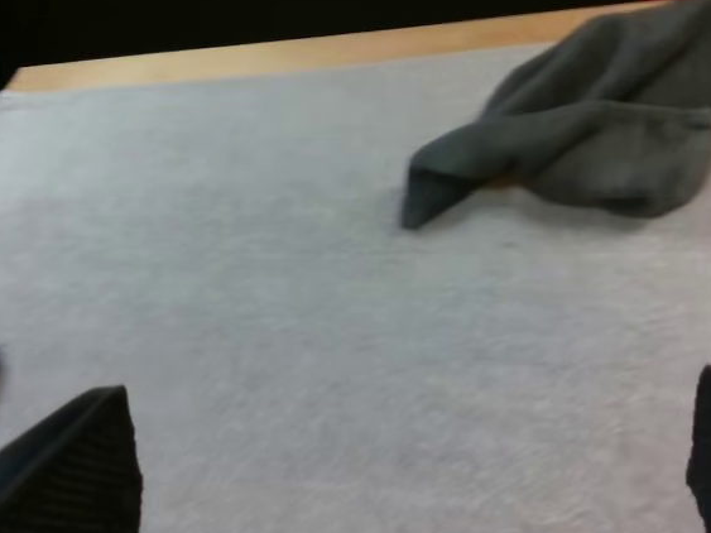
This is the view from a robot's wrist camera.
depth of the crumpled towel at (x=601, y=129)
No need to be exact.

19in

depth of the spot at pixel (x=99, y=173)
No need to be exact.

29in

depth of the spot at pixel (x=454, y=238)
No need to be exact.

21in

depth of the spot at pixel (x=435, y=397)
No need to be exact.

18in

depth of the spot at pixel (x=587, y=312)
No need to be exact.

18in

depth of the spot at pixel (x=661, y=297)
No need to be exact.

17in

